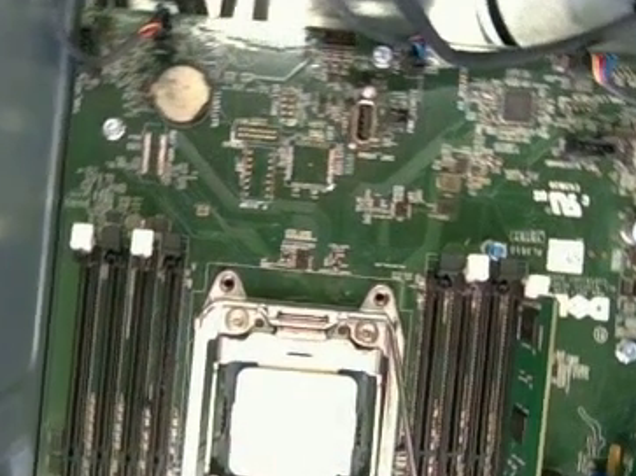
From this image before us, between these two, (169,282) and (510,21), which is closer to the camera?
(169,282)

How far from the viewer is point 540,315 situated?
0.774 feet

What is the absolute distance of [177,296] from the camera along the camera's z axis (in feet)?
0.807

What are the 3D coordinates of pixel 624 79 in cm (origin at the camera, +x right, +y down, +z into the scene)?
(11.4, -5.9, 26.5)

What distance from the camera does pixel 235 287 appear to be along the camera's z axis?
251mm

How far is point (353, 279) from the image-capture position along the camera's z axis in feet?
0.841

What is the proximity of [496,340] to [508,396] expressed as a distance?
0.020 meters

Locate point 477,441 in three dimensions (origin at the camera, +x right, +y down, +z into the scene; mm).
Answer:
(58, 74, 255)

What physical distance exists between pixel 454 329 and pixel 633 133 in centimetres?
9.9

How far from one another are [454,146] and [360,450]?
11.7 cm

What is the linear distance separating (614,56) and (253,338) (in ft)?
0.524

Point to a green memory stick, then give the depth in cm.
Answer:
(526, 424), 23.7 cm

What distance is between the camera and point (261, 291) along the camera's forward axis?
25.4 cm

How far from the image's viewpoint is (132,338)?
24.5cm

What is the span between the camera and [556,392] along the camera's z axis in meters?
0.262

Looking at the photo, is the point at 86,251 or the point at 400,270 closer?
the point at 86,251

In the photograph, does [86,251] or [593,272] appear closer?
[86,251]

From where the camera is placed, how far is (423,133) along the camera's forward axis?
10.19 inches
